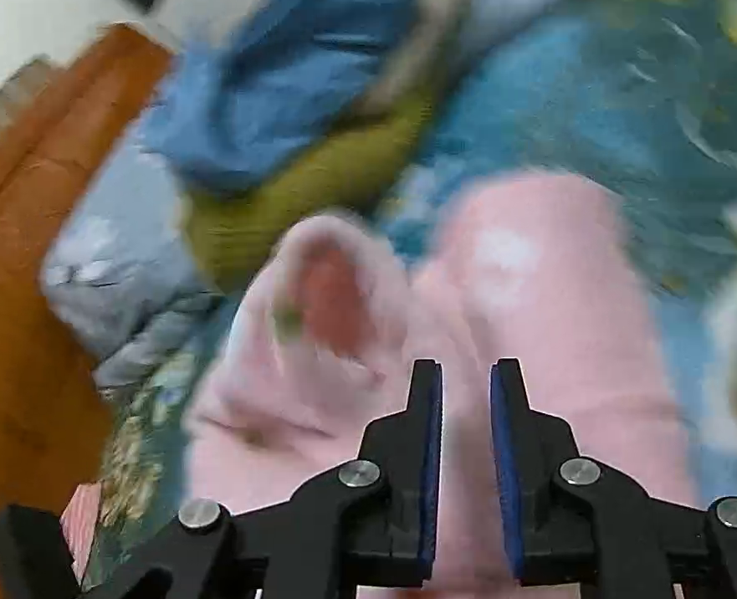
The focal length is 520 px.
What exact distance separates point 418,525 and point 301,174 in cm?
40.6

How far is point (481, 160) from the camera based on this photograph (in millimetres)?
380

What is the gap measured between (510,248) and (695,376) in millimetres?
92

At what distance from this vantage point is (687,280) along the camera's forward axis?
0.632ft

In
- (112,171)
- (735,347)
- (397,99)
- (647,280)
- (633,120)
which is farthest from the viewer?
(112,171)

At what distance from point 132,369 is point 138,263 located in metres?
0.22

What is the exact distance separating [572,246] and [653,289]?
54 mm

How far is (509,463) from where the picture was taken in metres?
0.09

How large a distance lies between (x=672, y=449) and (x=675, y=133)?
7.21 inches

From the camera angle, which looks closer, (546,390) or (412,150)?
(546,390)

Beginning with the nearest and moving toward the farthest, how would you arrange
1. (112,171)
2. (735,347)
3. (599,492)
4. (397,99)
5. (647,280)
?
(599,492), (735,347), (647,280), (397,99), (112,171)

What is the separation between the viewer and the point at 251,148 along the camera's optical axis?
0.46 metres

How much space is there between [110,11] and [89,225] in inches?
50.16

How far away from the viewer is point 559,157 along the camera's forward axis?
0.31 meters

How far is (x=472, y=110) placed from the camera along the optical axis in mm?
427

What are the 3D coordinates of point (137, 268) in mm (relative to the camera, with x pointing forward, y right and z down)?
(812, -393, -44)

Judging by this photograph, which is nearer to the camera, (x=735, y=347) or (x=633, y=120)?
(x=735, y=347)

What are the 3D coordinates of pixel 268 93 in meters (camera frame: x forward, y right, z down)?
(0.458, -0.100, -0.192)

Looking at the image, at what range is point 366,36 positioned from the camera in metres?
0.42

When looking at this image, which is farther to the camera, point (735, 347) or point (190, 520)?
point (735, 347)

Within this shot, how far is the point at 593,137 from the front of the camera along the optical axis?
0.29 m

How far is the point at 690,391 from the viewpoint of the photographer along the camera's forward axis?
0.17 m

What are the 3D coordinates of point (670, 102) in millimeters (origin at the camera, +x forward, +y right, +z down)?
(242, 170, -111)
